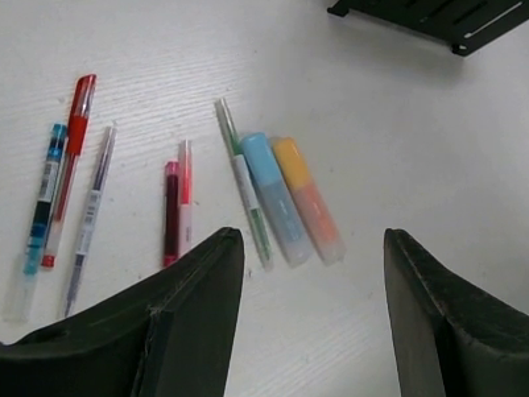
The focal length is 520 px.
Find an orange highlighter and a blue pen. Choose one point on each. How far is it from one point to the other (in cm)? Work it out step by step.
Orange highlighter: at (306, 198), depth ~ 46.0 cm
Blue pen: at (44, 203), depth ~ 36.2 cm
Difference in the image plane ~ 18.1 cm
Depth difference = 46.0 - 36.2 = 9.8 cm
Straight-line distance = sqrt(difference in the image plane**2 + depth difference**2) = sqrt(18.1**2 + 9.8**2) = 20.6 cm
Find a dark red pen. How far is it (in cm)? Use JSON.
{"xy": [170, 211], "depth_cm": 40.6}
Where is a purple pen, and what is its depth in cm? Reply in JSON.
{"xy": [90, 215], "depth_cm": 37.6}
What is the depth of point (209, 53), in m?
0.455
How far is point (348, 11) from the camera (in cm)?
52.6
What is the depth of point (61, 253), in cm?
36.6
